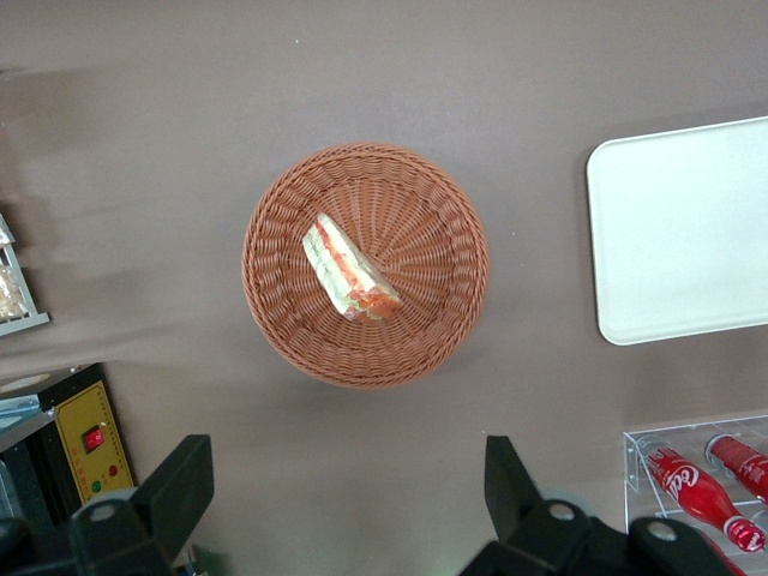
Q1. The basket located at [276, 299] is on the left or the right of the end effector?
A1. I'd say left.

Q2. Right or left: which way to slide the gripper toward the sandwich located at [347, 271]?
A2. Pretty sure it's left.

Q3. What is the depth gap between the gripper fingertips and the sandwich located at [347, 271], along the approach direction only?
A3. The sandwich located at [347, 271] is 13.3 inches ahead.

